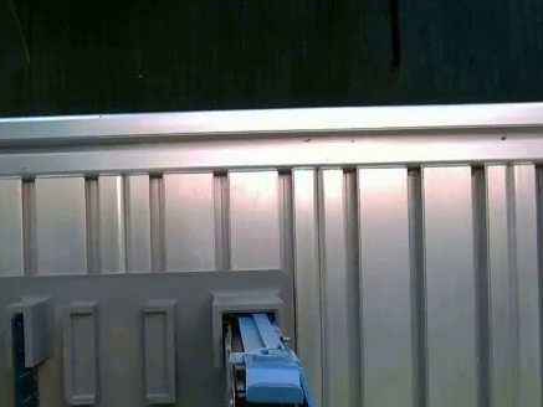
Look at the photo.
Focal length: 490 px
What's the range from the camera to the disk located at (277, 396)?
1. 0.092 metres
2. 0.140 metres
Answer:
2. 0.140 metres
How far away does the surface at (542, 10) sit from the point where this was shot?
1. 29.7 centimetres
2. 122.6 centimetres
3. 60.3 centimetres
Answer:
2. 122.6 centimetres
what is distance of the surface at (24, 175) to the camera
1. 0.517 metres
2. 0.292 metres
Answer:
2. 0.292 metres
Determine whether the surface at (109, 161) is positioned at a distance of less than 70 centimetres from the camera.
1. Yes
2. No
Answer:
1. Yes
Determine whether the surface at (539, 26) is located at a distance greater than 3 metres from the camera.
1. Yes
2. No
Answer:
2. No
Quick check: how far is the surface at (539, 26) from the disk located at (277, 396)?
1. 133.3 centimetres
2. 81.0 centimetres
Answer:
1. 133.3 centimetres
